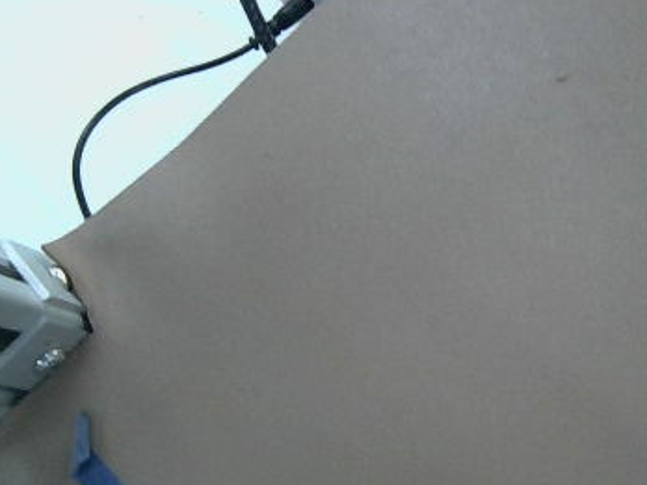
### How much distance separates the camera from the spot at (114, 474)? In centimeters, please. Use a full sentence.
The spot at (114, 474) lies at roughly 27 cm from the camera.

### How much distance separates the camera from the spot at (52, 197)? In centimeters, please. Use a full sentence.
The spot at (52, 197) lies at roughly 43 cm from the camera.

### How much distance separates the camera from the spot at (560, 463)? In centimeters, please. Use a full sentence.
The spot at (560, 463) lies at roughly 23 cm from the camera.

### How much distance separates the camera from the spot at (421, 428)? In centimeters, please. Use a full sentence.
The spot at (421, 428) lies at roughly 24 cm from the camera.

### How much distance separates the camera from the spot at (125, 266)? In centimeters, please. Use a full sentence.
The spot at (125, 266) lies at roughly 28 cm from the camera.

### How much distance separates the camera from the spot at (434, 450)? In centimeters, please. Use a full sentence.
The spot at (434, 450) lies at roughly 24 cm from the camera.

